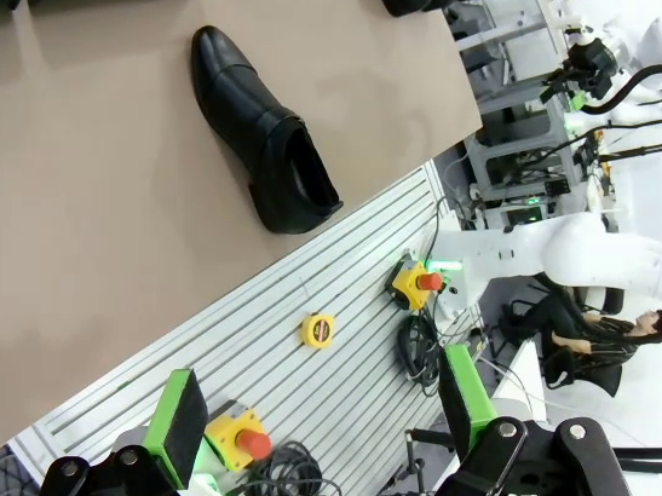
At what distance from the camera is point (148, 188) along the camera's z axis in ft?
1.432

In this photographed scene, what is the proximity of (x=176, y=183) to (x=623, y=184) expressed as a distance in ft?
9.926

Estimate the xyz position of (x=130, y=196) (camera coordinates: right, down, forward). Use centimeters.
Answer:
(-20.7, -5.3, 42.2)

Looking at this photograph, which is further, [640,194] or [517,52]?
[517,52]

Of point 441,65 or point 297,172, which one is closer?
point 297,172

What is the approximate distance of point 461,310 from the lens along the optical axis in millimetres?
1039

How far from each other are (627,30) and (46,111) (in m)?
0.991

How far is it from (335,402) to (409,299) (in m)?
0.259

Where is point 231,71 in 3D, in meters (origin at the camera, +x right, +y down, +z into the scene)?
(-0.111, -0.200, 0.465)

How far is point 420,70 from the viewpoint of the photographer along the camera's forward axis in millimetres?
840

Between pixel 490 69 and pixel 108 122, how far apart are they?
3355 mm

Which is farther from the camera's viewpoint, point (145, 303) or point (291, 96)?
point (291, 96)

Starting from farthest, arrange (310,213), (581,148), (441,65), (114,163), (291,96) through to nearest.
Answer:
1. (581,148)
2. (441,65)
3. (291,96)
4. (310,213)
5. (114,163)

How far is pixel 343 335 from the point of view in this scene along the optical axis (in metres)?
0.825

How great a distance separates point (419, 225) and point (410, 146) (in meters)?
0.277

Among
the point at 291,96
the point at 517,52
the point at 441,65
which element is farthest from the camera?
the point at 517,52

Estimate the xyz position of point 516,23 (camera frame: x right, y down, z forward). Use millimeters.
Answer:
(1049, -1247, 2098)

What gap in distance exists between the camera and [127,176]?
0.421 m

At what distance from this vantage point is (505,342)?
9.907ft

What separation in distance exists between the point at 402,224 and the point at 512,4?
3.243m

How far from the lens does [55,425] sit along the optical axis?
453mm

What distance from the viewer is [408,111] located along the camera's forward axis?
794 mm

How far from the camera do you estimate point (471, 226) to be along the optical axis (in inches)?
114.93
